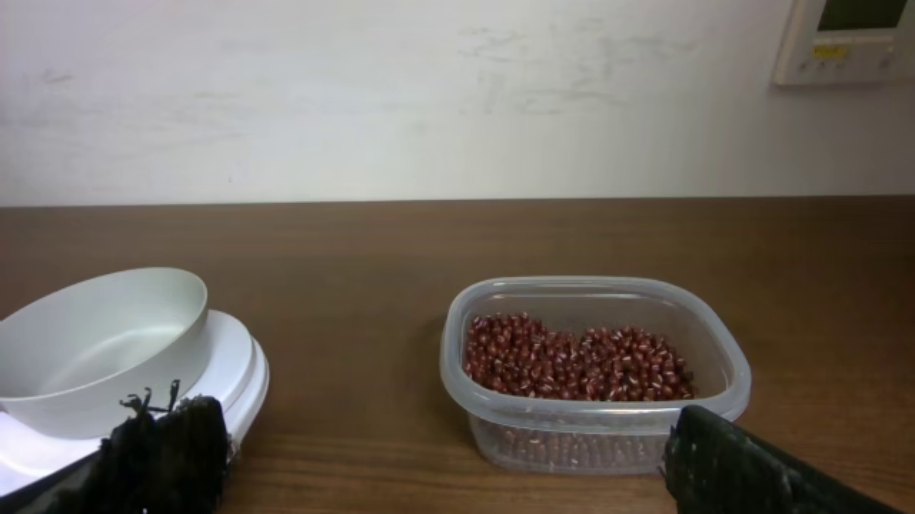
Q1. How far do I need to slide sideways to line up with the white bowl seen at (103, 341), in inches?
A1. The side offset from the fingertips to the white bowl works out to 9.5 in left.

Q2. how far in front of the tool tip is the white bowl, along the approach
I need it in inches.
A2. Along where the gripper points, the separation between its tips and the white bowl is 7.5 in.

